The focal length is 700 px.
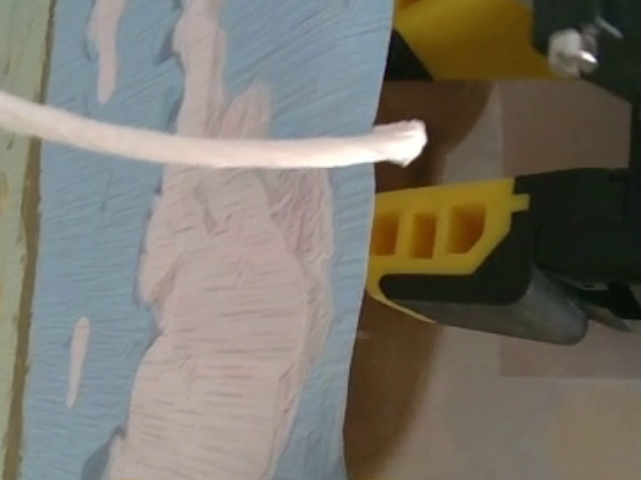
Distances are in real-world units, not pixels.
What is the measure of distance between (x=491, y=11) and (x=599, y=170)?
0.049 m

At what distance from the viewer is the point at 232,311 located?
0.401 feet

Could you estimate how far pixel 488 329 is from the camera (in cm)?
15.9

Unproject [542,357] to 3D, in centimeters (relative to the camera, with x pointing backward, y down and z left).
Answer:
(-19.0, 3.1, -5.9)

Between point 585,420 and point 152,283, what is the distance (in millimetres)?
114

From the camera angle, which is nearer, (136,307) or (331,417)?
(331,417)

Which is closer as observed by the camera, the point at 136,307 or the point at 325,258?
the point at 325,258

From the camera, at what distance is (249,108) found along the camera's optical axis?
0.424 ft

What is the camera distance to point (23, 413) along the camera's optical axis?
186 mm

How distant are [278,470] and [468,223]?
0.069 meters

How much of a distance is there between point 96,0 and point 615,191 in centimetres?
14.6

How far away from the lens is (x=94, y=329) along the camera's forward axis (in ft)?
0.526

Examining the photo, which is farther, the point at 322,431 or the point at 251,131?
the point at 251,131

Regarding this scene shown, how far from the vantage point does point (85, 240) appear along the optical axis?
172 mm

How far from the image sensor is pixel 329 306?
0.344 feet

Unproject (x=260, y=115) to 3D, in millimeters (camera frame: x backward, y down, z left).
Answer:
(-126, -23, 11)

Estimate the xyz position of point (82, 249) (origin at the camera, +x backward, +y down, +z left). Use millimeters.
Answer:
(-172, 2, 61)

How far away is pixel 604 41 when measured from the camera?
85mm

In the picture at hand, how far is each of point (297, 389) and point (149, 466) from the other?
0.148 ft

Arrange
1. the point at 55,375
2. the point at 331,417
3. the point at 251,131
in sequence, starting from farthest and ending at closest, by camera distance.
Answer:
the point at 55,375, the point at 251,131, the point at 331,417

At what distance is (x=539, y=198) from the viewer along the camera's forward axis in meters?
0.137

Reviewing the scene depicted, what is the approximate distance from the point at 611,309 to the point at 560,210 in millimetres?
34

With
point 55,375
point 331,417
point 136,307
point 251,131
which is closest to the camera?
point 331,417
